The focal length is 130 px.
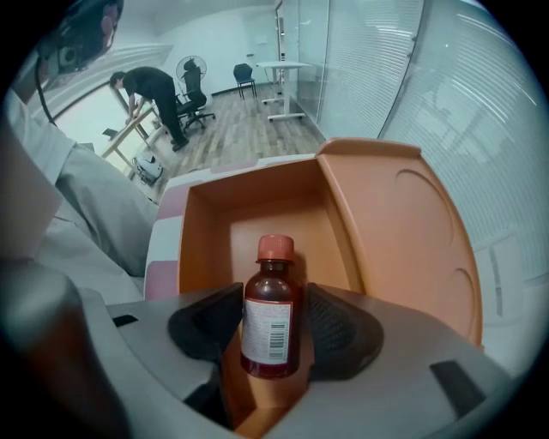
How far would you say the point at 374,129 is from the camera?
0.687 metres

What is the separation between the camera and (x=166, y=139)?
1.725 metres

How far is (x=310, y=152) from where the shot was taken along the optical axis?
1.313 meters

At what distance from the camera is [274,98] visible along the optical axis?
187.2cm

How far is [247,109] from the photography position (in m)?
1.840

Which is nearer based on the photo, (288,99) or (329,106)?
(329,106)

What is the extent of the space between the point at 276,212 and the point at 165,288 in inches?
6.89

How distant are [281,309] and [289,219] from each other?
0.094 meters

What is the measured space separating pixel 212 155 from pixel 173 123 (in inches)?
32.09

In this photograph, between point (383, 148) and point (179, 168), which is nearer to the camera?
point (383, 148)

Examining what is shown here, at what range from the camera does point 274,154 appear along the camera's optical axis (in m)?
1.301

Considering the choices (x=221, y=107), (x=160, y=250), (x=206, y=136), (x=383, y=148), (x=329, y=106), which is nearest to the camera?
(x=383, y=148)

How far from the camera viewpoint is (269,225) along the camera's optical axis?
14.8 cm

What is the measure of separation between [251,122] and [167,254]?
2091 millimetres

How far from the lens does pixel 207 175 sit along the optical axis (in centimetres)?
19.5

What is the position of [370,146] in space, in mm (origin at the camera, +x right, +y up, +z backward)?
(84, 65, -90)

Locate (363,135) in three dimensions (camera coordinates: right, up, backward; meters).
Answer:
(0.708, 0.675, -0.811)

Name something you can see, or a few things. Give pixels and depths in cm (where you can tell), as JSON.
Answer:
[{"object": "open orange box", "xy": [257, 213], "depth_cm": 15.6}, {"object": "small brown bottle", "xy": [270, 316], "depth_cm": 7.1}, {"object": "person", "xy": [154, 94]}]
